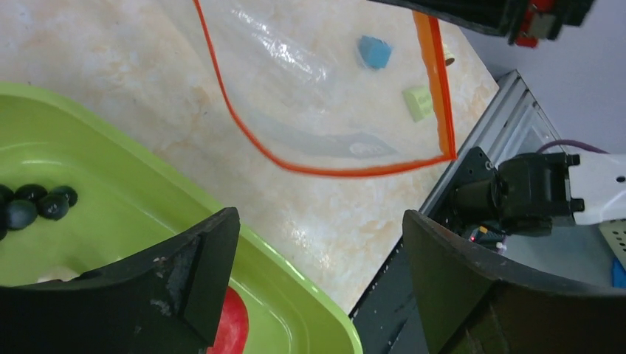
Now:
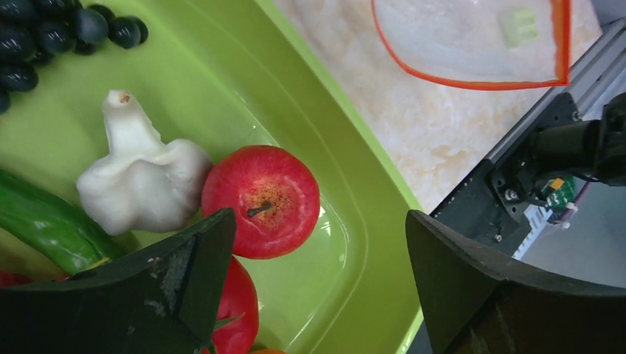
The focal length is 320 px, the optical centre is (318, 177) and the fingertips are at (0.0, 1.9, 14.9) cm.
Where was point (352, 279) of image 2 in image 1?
out of view
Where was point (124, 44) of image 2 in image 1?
[54, 217]
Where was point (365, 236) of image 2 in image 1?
[306, 332]
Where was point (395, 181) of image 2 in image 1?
[310, 293]
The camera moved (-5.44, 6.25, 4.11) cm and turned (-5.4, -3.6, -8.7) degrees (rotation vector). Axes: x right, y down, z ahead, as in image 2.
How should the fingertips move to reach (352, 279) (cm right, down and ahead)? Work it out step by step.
Same point in image 1: out of view, so can't triangulate
Depth ≈ 28.2 cm
Right of the camera = (x − centre x) × depth ÷ focal length = (352 − 318) × 28.2 ÷ 320 = 3.0 cm
Down from the camera = (y − centre y) × depth ÷ focal length = (279 − 177) × 28.2 ÷ 320 = 9.0 cm
From the fingertips = (right, down, depth) − fingertips = (3.0, 9.0, 28.2) − (0.0, 1.9, 14.9) = (3.0, 7.1, 13.3) cm
Between the fingers? no
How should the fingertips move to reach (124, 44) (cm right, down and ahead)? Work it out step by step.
Same point in image 1: (54, 217)
Lens distortion: small
Without the rotation = (54, 217) rotated by (5.4, 3.6, 8.7) degrees = (86, 149)
Shift in y = 149 − 44 = 105 px
Pixels from centre = 149 − 177 = -28 px
Depth = (focal length × move down − pixels from centre × move ahead) ÷ shift = (320 × 6.25 − (-28) × 4.11) ÷ 105 = (2000 − (-115.08)) ÷ 105 = 2115.08 ÷ 105 = 20.1 cm
Right of the camera ≈ -12.3 cm
Down from the camera ≈ -8.5 cm
From the fingertips = (right, down, depth) − fingertips = (-12.3, -8.5, 20.1) − (0.0, 1.9, 14.9) = (-12.3, -10.4, 5.2) cm
Between the fingers? no
